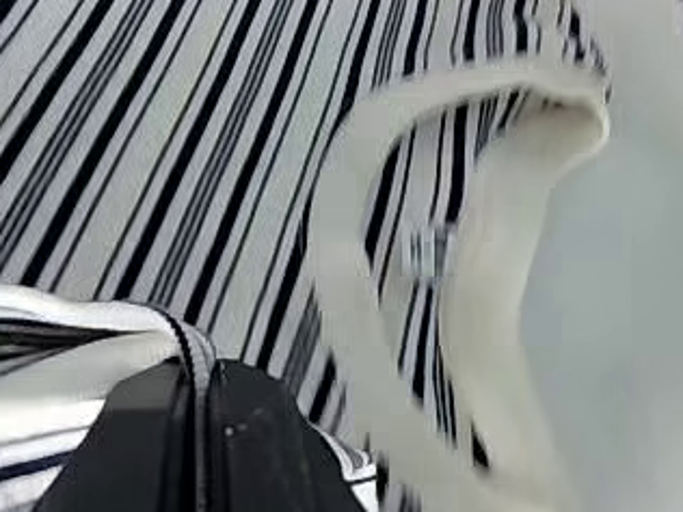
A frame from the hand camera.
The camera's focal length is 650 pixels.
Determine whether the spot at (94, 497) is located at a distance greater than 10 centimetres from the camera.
No
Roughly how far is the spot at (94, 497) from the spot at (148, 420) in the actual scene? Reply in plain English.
Straight-line distance, the spot at (94, 497) to the spot at (148, 420): 1.3 centimetres.
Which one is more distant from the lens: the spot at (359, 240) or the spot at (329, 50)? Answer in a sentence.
Of the spot at (359, 240) and the spot at (329, 50), the more distant from the viewpoint is the spot at (329, 50).
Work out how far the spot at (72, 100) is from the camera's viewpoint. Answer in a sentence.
From where the picture was taken, the spot at (72, 100) is about 17.7 centimetres away.
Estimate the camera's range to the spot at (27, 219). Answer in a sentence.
The distance from the camera to the spot at (27, 219) is 15.3 centimetres.
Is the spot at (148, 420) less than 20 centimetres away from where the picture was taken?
Yes
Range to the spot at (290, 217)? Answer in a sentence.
From where the picture was taken, the spot at (290, 217) is about 19.5 centimetres away.
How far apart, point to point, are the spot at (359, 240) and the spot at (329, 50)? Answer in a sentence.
Between the spot at (359, 240) and the spot at (329, 50), the distance is 7.5 centimetres.
